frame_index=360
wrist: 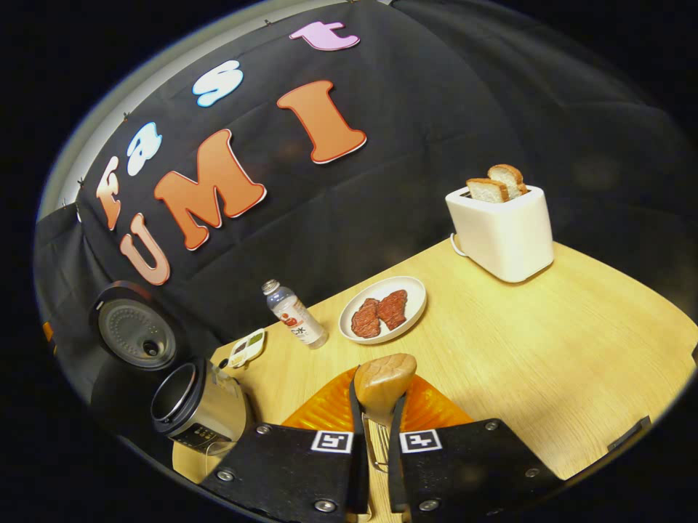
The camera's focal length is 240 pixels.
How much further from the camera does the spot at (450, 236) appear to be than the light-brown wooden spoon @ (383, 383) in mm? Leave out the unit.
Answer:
590
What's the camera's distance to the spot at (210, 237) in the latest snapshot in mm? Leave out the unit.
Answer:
657
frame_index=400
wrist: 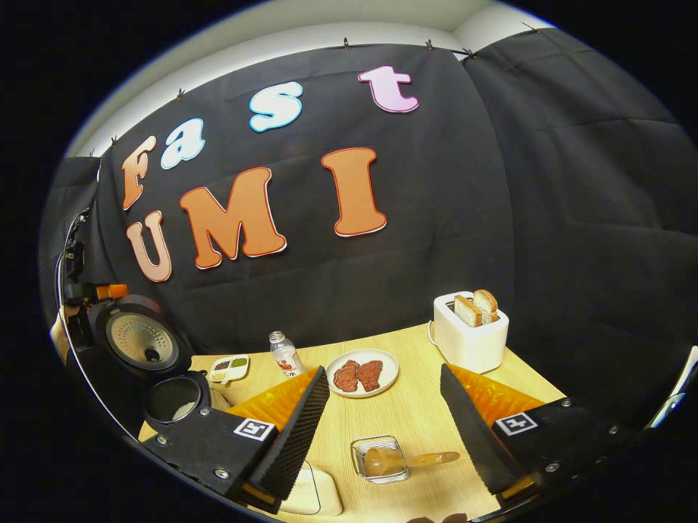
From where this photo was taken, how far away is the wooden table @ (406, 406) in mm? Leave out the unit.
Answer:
407
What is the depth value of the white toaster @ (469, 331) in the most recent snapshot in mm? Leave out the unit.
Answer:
402
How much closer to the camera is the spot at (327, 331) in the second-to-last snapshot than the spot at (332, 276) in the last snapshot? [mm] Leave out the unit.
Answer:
219
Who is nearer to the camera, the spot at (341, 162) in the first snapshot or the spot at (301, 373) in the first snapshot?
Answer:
spot at (301, 373) in the first snapshot
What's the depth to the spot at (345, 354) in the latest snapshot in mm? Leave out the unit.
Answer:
644
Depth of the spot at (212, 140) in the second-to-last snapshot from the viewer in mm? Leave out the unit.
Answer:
528
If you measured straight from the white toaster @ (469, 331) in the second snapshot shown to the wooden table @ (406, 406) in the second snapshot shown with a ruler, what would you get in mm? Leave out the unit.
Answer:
241
